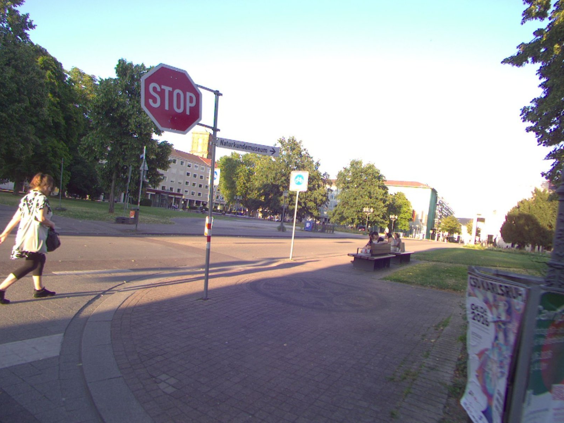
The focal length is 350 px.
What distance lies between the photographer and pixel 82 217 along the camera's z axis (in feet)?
59.6

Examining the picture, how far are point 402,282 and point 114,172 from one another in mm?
20518

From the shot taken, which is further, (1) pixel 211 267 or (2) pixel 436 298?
(1) pixel 211 267

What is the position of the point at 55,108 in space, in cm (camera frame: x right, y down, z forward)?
(-2162, -947, 3389)

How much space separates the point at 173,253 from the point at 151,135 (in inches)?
493

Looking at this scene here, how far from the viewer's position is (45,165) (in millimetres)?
34218

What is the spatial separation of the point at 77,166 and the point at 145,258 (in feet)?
147

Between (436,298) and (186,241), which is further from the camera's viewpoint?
(186,241)

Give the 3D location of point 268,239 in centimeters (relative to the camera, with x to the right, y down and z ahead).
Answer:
(-80, 164, 2092)

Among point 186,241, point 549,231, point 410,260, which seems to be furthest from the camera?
point 549,231

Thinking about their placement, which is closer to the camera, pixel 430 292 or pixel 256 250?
pixel 430 292

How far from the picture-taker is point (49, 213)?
468cm

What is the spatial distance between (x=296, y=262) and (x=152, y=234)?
8.03 metres

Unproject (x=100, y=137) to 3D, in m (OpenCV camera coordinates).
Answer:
(-10.36, -4.06, 20.22)

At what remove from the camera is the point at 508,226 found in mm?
76898

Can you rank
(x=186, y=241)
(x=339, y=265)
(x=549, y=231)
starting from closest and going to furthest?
1. (x=339, y=265)
2. (x=186, y=241)
3. (x=549, y=231)

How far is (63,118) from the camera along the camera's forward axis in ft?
125

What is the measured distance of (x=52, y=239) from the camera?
4693 mm

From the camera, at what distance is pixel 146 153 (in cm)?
2058

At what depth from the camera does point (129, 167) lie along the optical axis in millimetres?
21075

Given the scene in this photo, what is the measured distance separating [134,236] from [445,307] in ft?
38.0

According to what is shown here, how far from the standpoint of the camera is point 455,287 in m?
8.47

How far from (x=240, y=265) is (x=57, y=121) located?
32.9 metres
